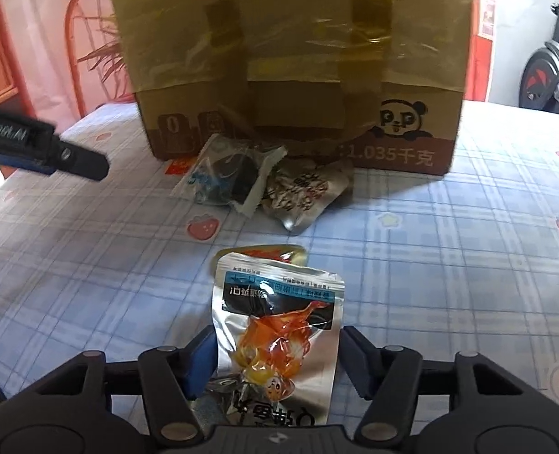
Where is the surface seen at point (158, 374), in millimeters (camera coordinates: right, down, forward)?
(-30, 36, 74)

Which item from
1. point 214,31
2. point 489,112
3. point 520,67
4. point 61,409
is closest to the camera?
point 61,409

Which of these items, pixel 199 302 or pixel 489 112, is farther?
pixel 489 112

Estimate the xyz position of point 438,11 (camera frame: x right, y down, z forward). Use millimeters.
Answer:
(109, -151, 183)

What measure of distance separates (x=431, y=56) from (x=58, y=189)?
0.392 metres

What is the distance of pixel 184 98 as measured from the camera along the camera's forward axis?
282 millimetres

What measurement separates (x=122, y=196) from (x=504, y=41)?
1.718 metres

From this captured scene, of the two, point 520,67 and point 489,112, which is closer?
point 489,112

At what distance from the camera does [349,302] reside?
0.601ft

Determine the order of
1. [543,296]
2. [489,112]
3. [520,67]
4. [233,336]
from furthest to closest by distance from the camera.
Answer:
1. [520,67]
2. [489,112]
3. [543,296]
4. [233,336]

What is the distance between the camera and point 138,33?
0.811 feet

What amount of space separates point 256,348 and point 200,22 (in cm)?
24.0

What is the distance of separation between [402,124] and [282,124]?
0.319ft

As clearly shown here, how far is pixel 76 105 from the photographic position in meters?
0.615

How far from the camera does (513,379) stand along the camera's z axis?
64mm

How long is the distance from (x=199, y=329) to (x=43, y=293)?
0.455 ft

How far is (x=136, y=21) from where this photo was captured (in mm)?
239

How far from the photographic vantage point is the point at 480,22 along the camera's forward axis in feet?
1.729

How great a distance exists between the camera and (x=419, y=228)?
0.731 feet

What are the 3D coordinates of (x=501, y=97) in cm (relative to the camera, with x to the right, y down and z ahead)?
(107.4, -64.8, 132.1)

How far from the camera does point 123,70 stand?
58.4 cm

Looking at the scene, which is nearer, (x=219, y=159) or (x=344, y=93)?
(x=344, y=93)

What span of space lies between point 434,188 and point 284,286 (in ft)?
0.576
